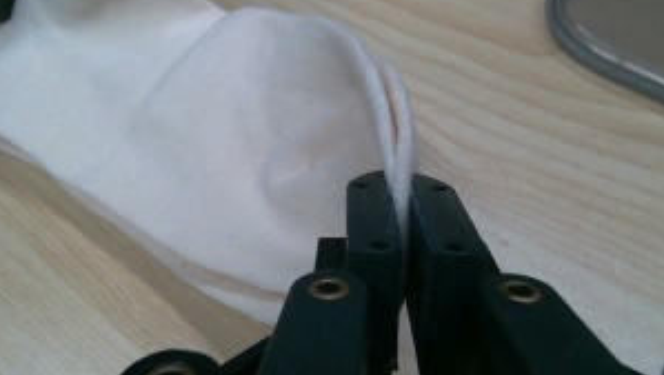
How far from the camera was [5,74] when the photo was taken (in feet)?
0.581

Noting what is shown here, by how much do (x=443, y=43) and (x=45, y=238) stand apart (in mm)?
154

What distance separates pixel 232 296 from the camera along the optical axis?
12.0 cm

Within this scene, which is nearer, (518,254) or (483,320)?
(483,320)

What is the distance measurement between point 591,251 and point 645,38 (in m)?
0.096

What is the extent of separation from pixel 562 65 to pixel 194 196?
140mm

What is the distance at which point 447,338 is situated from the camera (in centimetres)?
7.4

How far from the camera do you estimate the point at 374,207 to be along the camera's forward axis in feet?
0.287

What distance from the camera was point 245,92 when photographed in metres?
0.160

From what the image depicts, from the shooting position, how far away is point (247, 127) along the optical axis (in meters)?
0.152

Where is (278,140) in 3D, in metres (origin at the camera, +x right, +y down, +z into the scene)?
(-0.016, -0.014, 0.145)

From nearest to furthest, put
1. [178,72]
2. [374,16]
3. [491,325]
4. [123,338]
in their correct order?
[491,325]
[123,338]
[178,72]
[374,16]

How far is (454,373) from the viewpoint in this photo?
75 millimetres

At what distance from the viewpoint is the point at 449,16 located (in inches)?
7.68

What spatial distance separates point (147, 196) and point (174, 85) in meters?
0.043

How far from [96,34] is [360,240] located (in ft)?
0.491

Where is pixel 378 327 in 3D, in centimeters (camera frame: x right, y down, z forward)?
(0.7, 2.2, 7.5)

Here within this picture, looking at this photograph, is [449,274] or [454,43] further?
[454,43]

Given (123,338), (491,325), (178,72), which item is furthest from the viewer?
(178,72)

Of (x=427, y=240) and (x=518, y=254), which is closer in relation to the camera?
(x=427, y=240)

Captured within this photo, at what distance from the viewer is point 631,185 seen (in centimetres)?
14.7

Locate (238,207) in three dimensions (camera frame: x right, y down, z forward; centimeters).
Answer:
(-2.5, 0.6, 13.3)

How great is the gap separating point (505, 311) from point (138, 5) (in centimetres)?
16.9
